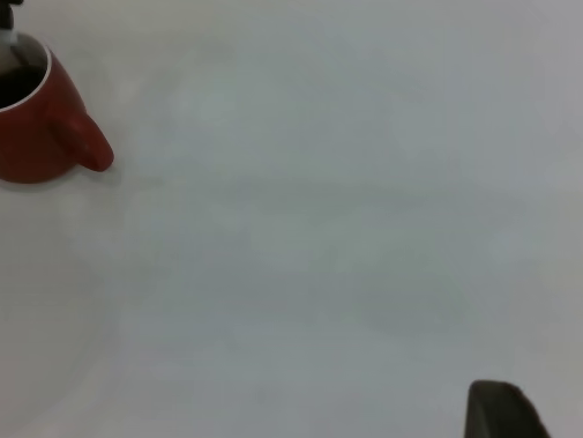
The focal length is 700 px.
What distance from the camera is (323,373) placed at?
492 mm

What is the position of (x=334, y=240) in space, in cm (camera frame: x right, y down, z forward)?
(3.3, 1.7, 54.7)

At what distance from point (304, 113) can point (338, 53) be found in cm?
7.6

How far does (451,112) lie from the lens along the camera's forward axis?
61.3 cm

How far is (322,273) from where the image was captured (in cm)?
53.2

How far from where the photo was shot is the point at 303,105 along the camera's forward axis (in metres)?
0.618

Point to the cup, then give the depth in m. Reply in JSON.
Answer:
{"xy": [16, 127], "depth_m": 0.510}

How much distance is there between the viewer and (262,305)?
20.42 inches

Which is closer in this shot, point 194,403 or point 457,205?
point 194,403

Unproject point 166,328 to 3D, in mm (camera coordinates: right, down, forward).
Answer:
(-91, 80, 509)

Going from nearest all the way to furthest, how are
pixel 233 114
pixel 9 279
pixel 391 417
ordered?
pixel 391 417 < pixel 9 279 < pixel 233 114

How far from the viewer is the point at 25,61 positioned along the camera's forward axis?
1.821ft

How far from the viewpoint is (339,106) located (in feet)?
2.023

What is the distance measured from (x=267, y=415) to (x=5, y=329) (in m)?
0.201

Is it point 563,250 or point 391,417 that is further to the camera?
point 563,250

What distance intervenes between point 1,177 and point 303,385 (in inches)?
11.51

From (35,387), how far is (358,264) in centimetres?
24.9

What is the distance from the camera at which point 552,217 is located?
0.558 metres
